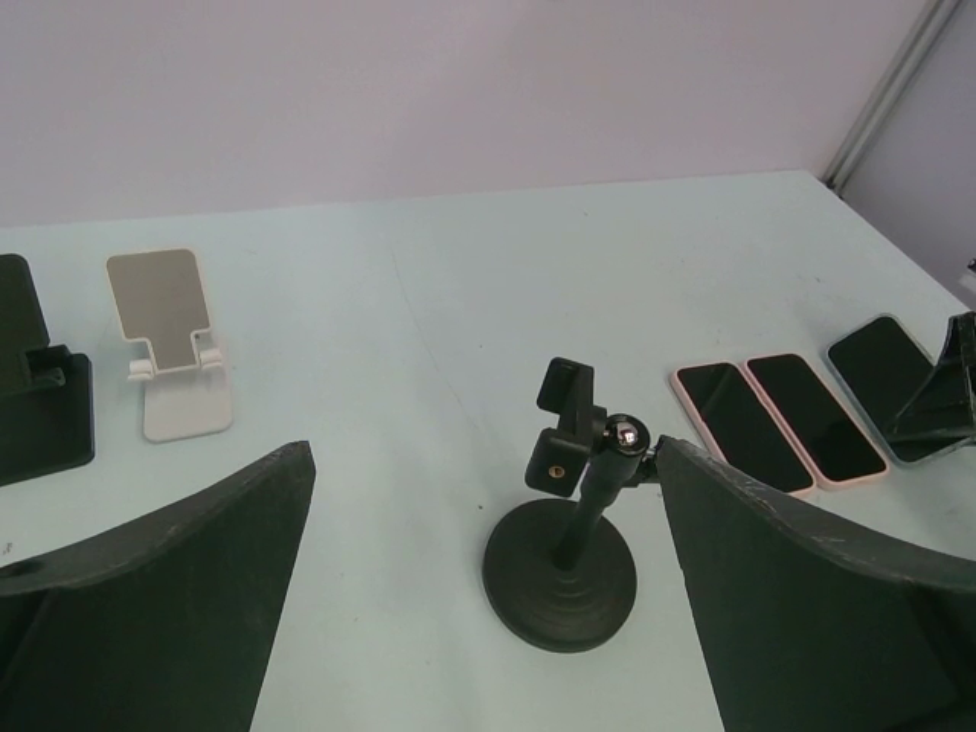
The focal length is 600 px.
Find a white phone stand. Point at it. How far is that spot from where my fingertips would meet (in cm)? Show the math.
Where the fingertips would meet: at (485, 442), depth: about 14.9 cm
White phone stand: at (157, 288), depth: about 44.0 cm
Ahead = object depth - fingertip depth = 44.0 - 14.9 = 29.1 cm
Right of the fingertips: about -24.8 cm
Down from the fingertips: about -7.9 cm
Straight-line distance = sqrt(ahead^2 + right^2 + down^2) = sqrt(29.1^2 + (-24.8)^2 + (-7.9)^2) = 39.0 cm
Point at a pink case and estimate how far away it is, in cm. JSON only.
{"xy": [825, 481], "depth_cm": 51.1}
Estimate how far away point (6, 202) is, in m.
0.584
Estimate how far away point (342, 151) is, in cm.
65.6
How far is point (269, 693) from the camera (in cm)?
36.1
